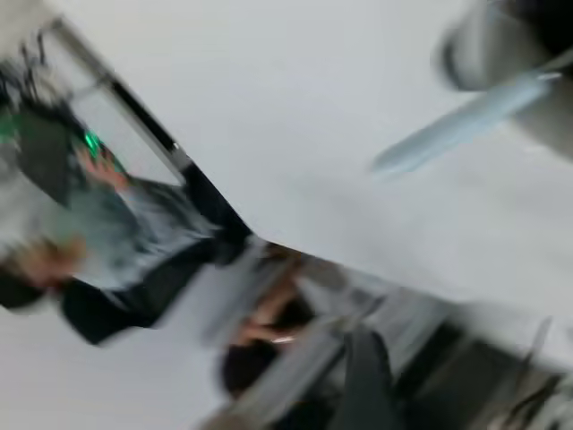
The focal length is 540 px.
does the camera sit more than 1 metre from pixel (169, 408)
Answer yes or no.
Yes
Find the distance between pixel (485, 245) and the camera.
~0.43 metres
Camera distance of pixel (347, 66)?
~0.37 metres
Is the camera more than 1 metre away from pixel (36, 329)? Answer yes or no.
Yes
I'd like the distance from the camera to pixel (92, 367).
~2.03 metres
